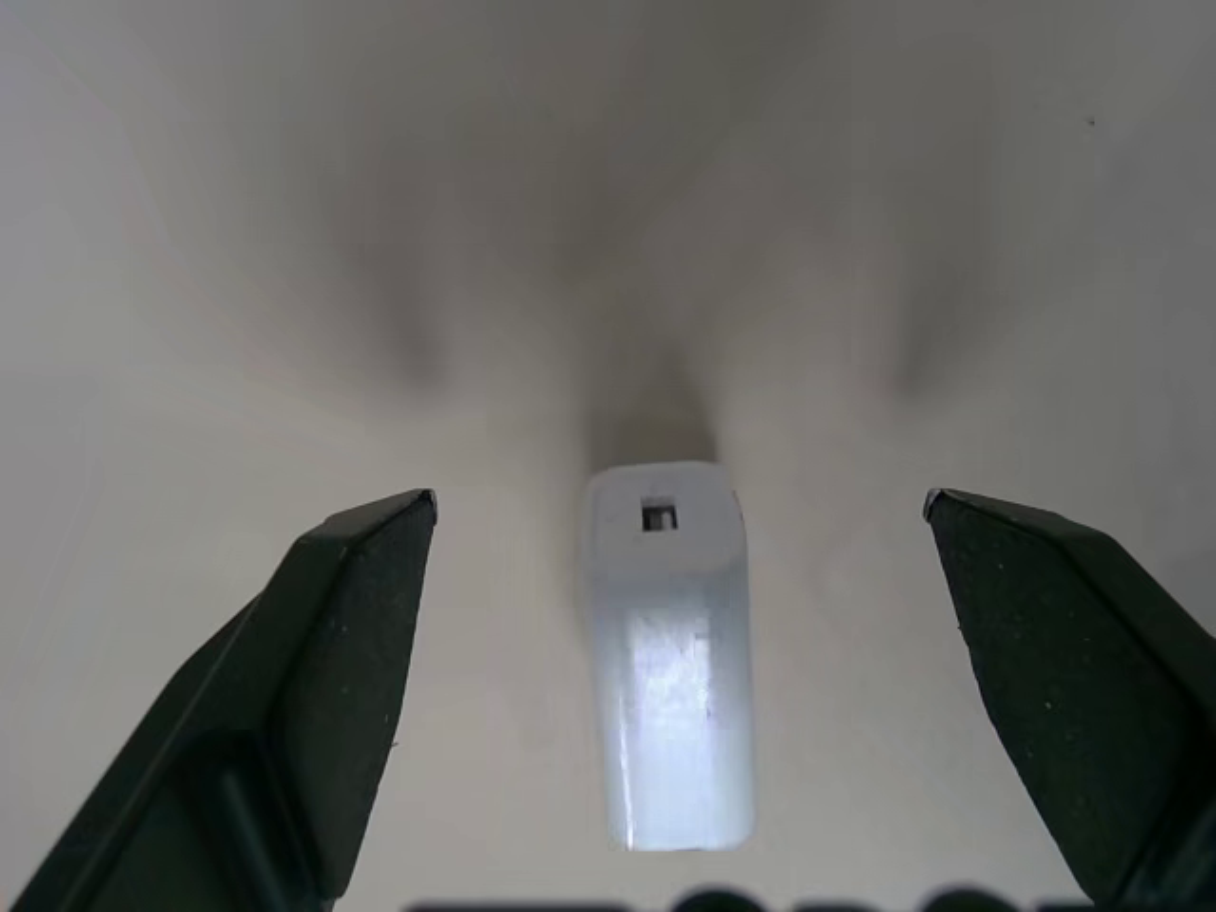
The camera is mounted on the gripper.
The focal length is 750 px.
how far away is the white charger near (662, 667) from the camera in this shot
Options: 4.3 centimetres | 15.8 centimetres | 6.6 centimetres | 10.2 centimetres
10.2 centimetres

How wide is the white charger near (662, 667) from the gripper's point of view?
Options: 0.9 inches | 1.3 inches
0.9 inches

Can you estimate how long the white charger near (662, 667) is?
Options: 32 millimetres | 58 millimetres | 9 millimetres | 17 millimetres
58 millimetres

